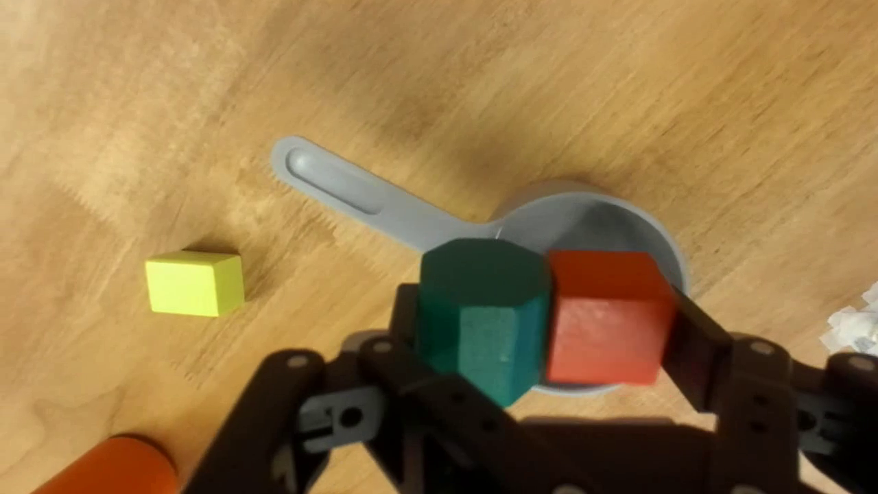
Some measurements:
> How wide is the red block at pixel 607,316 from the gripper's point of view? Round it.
3 centimetres.
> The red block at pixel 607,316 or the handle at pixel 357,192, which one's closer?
The red block.
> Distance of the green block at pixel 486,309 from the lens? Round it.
13 centimetres.
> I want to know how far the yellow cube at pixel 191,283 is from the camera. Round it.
24 centimetres.
